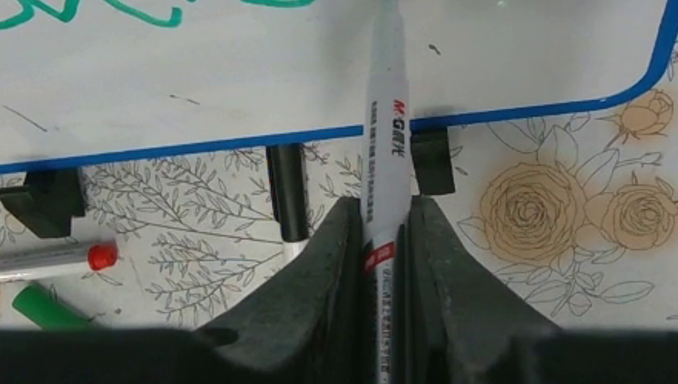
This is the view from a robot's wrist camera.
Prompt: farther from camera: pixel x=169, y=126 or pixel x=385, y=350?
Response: pixel x=169, y=126

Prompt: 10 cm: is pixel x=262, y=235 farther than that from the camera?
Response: Yes.

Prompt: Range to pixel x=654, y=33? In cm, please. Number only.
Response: 17.9

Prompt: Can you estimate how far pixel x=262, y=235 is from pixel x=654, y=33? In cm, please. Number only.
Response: 16.7

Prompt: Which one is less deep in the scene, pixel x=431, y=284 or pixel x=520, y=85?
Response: pixel x=431, y=284

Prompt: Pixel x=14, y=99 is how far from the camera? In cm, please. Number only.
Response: 22.4

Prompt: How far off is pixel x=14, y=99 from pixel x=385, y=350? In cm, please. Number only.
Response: 17.5

